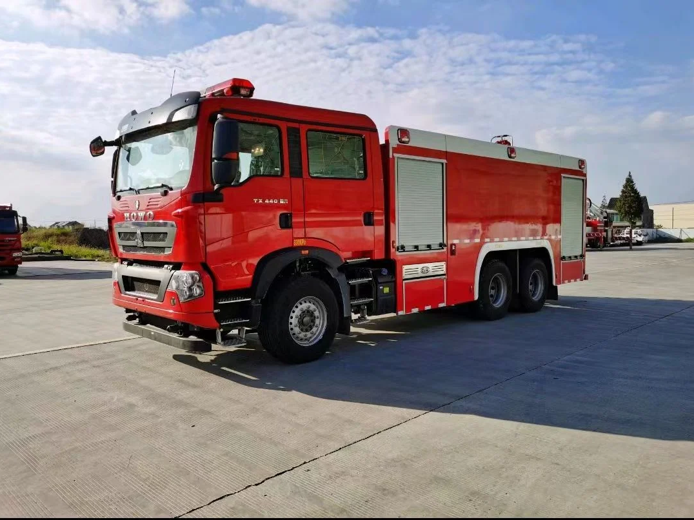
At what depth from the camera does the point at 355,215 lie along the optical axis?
22.7 feet

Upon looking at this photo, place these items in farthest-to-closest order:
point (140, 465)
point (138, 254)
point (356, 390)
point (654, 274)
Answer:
point (654, 274), point (138, 254), point (356, 390), point (140, 465)

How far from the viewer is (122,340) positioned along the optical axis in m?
8.05

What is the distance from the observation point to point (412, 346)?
7.38 m

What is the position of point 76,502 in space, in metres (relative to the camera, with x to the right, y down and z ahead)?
(-1.63, 1.46, 3.32)

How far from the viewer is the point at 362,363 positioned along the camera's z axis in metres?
6.51

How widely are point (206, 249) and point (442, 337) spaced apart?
385cm

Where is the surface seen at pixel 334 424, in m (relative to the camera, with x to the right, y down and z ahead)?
(-0.10, 1.36, 4.52)

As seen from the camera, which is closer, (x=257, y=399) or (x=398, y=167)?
(x=257, y=399)

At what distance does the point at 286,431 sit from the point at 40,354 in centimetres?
454

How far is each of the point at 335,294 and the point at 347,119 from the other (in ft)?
7.19

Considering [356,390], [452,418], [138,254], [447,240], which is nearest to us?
[452,418]

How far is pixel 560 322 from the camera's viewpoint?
29.9 feet

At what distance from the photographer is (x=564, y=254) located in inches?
426

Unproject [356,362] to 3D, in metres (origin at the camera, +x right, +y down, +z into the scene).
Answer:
(0.11, 1.22, 6.55)

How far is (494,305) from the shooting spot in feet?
30.8

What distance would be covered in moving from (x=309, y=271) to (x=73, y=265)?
22383 mm

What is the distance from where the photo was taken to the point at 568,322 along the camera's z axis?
9101mm

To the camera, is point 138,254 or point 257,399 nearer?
point 257,399

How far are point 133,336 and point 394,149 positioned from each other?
188 inches

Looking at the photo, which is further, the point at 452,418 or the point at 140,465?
the point at 452,418

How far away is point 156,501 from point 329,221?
3.94 m

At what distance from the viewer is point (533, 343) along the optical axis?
24.6 ft
